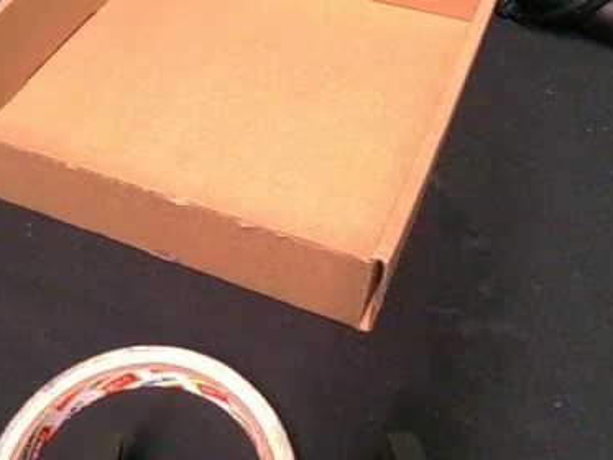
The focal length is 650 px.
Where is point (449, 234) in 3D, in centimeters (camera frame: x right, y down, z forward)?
(5.3, 0.2, 25.4)

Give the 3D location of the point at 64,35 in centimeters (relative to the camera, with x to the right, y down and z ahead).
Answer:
(-12.3, -9.9, 32.1)

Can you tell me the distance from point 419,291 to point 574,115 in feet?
0.400

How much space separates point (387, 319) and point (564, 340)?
2.31 inches

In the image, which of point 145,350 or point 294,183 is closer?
point 145,350

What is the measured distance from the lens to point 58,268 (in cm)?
23.6

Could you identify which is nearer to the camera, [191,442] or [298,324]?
[191,442]

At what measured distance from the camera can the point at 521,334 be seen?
22.6cm

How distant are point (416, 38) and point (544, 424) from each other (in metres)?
0.199

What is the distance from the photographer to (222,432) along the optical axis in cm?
19.9

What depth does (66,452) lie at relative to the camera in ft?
0.629

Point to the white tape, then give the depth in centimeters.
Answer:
[196,378], 20.5 centimeters

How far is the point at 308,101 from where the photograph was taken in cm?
29.8

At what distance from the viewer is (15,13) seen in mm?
283

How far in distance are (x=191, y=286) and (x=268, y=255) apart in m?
0.038

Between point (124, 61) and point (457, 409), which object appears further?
point (124, 61)

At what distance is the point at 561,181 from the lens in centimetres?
27.3

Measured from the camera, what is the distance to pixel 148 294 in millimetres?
230
